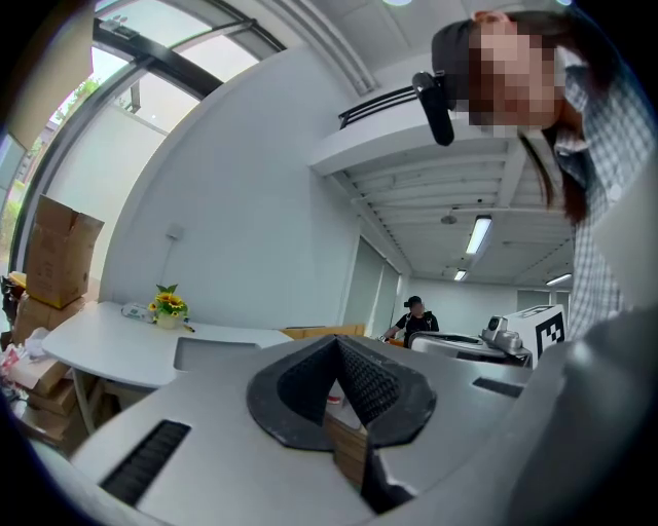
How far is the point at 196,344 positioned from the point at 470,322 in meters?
5.87

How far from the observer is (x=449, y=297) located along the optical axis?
410.2cm

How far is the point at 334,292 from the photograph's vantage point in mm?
2013

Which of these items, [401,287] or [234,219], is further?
[401,287]

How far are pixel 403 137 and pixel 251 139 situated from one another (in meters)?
1.25

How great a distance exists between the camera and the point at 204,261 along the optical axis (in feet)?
2.83

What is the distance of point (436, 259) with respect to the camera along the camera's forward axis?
3.74 metres

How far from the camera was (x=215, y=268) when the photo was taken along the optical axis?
0.92 metres

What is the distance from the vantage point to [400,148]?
1.10 meters

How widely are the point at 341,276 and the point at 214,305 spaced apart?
1.55 metres

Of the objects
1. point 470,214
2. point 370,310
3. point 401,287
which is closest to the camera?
point 470,214

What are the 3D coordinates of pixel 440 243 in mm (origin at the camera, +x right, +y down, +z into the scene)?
(2355, -359, 2941)

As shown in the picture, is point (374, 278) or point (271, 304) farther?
point (374, 278)

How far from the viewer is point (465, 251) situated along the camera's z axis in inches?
112.79

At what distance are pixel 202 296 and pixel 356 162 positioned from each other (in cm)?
173.3

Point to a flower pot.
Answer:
(168,305)

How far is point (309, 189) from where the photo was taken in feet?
5.15

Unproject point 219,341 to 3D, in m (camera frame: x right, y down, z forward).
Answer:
(-0.526, 0.382, 0.585)
